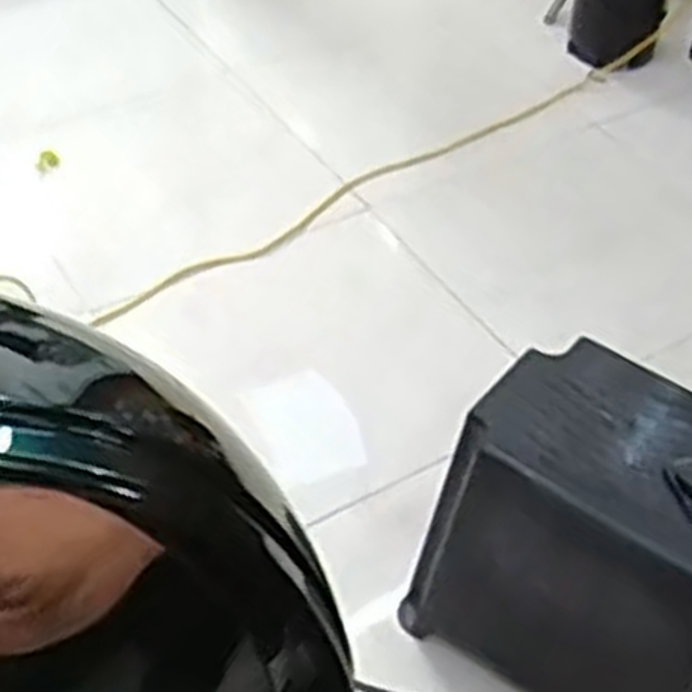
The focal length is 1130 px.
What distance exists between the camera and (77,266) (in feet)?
7.55

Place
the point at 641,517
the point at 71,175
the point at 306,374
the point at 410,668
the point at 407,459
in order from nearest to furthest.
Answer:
the point at 641,517
the point at 410,668
the point at 407,459
the point at 306,374
the point at 71,175

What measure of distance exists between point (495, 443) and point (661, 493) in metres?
0.19

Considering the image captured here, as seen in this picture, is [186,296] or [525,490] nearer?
[525,490]

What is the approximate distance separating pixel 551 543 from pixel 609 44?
1.63 metres

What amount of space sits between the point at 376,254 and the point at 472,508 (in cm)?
92.0

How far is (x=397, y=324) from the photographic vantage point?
208.4 cm

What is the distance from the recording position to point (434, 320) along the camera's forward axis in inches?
81.84

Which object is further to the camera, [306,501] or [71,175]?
[71,175]

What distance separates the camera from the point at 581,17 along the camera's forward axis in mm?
2693

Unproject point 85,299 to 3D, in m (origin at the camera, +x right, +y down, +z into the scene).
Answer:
(-0.483, -0.087, 2.091)

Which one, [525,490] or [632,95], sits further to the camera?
[632,95]

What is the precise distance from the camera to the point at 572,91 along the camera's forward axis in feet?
8.80

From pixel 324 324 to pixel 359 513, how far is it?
1.561ft

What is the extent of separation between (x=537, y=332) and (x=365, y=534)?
58.2 centimetres

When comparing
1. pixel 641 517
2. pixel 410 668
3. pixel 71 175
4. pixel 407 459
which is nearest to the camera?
pixel 641 517

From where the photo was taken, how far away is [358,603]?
1.71 meters

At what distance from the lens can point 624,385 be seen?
1.38 metres

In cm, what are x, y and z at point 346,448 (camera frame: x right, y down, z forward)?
(0.0, 16.4, 180.5)

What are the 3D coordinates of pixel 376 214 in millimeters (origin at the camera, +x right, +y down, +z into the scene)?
(60, -261, 2232)

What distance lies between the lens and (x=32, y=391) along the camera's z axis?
24.9cm

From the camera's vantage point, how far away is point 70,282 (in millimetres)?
2109

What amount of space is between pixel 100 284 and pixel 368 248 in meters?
0.55
